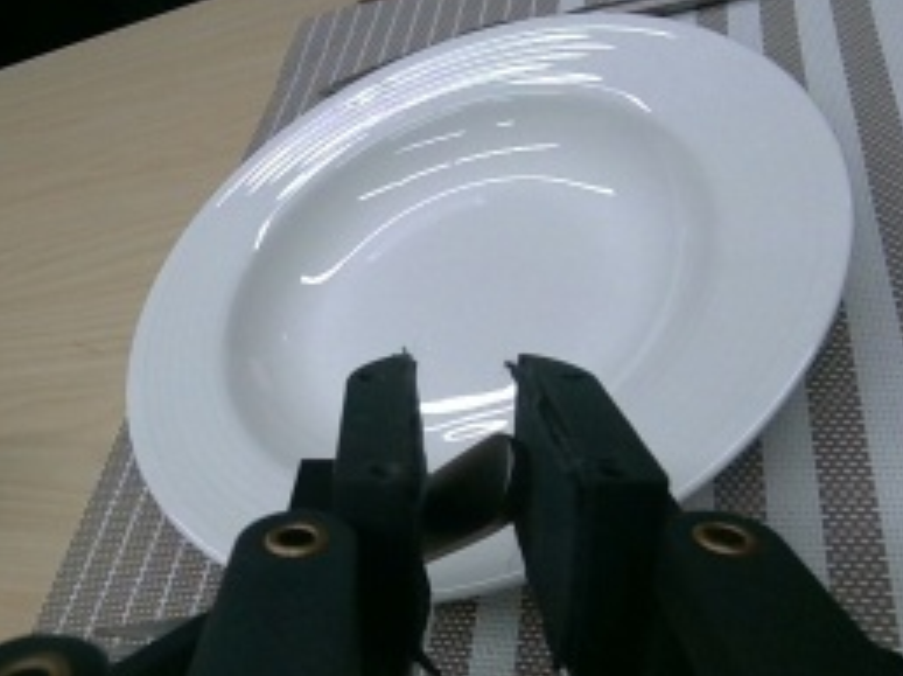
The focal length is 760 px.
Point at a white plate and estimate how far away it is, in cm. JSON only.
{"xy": [561, 194], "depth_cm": 25.6}
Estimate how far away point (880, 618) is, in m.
0.158
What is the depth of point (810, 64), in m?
0.257
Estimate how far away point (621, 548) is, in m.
0.075
